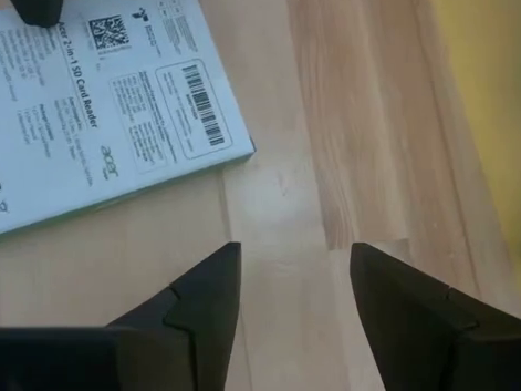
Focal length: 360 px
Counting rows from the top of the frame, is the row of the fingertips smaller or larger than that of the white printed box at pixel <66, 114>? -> The row number is larger for the fingertips.
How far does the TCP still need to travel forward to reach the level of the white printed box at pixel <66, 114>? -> 4.4 centimeters along the approach axis.
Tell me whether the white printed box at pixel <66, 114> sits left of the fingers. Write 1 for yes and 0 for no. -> 1
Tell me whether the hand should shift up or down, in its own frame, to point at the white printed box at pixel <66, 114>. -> Go up.
